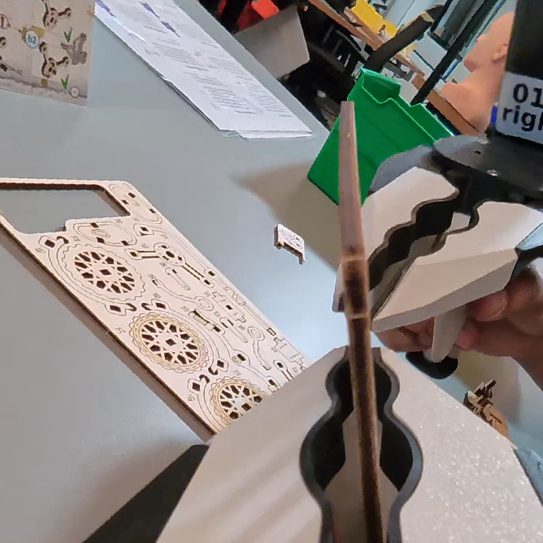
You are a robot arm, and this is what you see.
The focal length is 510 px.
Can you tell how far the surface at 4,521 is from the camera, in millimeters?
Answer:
137mm
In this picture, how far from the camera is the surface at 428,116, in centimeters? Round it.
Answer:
65cm
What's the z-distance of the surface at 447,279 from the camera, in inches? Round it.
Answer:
7in
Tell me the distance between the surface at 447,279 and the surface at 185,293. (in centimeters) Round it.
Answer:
14cm
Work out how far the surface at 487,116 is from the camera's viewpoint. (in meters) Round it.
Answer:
1.70m
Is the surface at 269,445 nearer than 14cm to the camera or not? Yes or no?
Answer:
yes
